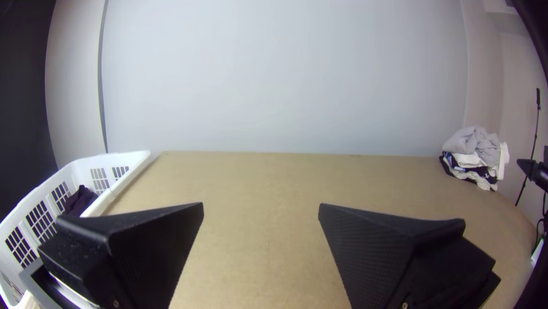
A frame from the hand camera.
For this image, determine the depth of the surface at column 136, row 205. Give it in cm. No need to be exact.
28 centimetres
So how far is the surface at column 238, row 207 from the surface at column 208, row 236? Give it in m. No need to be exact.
0.08 metres
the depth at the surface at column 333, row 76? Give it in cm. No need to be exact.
59 centimetres
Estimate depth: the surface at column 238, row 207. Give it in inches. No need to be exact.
12 inches
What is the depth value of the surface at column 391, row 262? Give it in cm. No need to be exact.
5 centimetres
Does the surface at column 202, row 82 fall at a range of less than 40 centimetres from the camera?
no
